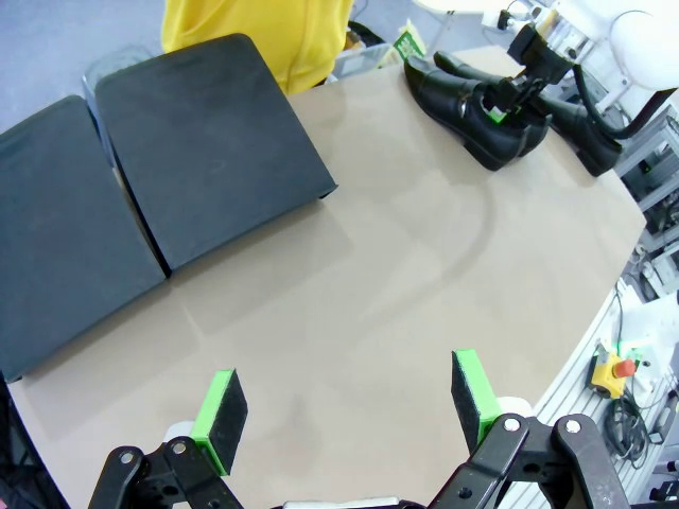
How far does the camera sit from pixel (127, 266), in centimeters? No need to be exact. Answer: 34 cm
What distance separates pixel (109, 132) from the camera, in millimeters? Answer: 352 mm
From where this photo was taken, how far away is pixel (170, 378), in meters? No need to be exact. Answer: 0.37 m
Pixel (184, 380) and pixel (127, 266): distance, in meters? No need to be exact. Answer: 0.13 m
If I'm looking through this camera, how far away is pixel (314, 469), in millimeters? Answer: 378 mm
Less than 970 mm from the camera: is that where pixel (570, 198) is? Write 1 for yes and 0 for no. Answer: 1
